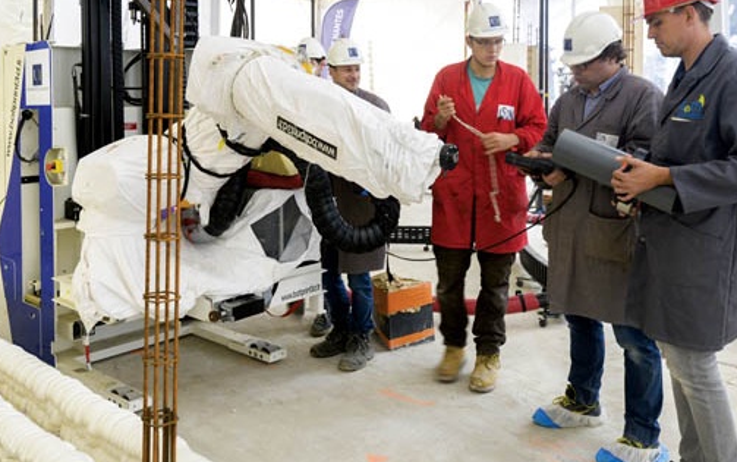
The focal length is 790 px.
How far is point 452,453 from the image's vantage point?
295cm

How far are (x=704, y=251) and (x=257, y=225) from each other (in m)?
1.77

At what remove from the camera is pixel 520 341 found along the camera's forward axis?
4.28 m

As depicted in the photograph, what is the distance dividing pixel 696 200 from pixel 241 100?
4.68 ft

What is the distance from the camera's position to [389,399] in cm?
345

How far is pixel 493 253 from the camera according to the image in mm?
3425

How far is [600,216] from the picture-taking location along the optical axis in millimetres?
2792

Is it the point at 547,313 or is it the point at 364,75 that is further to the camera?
the point at 364,75

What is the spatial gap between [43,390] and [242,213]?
115 cm

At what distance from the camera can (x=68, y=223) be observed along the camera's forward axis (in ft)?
11.6

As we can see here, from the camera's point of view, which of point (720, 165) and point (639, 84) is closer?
point (720, 165)

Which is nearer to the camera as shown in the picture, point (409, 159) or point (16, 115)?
point (409, 159)

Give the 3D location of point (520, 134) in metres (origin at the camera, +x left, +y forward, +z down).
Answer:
(-0.63, 3.34, -0.40)

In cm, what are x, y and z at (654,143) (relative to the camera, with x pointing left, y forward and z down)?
(-84, 242, -26)

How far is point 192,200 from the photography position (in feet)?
10.1

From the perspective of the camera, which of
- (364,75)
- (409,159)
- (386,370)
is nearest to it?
(409,159)

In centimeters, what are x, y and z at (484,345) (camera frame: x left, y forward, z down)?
(-50, 356, 50)

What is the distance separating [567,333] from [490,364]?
3.35ft

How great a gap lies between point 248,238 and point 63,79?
4.20ft

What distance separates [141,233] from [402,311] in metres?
1.57

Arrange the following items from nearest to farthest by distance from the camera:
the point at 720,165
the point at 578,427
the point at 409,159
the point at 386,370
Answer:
the point at 720,165, the point at 409,159, the point at 578,427, the point at 386,370

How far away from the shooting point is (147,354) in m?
1.78

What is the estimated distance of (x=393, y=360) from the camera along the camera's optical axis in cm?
395
